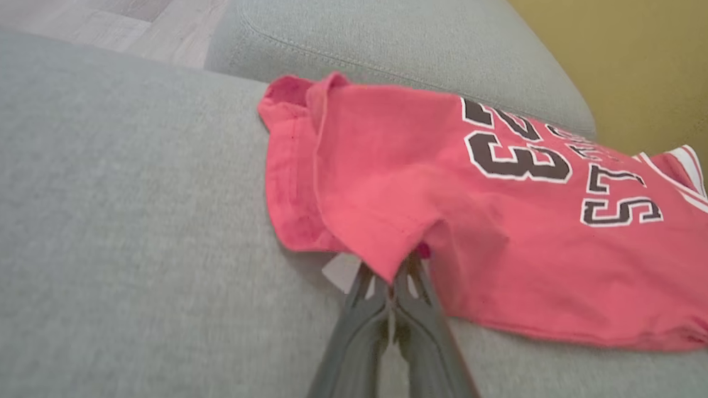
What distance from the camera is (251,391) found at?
0.370 ft

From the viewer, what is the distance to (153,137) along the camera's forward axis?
0.186 metres

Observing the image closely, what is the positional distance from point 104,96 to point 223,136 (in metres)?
0.068

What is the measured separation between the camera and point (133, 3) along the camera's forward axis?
1.021 metres

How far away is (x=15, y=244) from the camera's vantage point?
0.428 feet

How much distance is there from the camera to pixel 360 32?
42.2 centimetres

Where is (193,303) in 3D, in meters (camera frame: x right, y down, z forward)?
(-0.058, 0.038, 0.129)

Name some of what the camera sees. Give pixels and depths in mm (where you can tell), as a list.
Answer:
- yellow backrest [680,60]: 444 mm
- garment [503,236]

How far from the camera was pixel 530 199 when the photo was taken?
0.730 ft

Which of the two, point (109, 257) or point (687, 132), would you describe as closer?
point (109, 257)

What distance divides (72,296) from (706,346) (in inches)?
12.23

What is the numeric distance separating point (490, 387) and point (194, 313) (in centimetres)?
11.7

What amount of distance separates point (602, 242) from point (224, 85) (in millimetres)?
261

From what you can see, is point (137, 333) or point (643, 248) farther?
point (643, 248)

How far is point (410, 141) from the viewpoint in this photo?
0.672 feet

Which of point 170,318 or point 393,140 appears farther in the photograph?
point 393,140

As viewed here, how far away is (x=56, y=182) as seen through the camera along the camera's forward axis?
0.153 meters

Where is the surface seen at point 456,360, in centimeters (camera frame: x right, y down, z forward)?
(2.0, 3.1, 6.3)
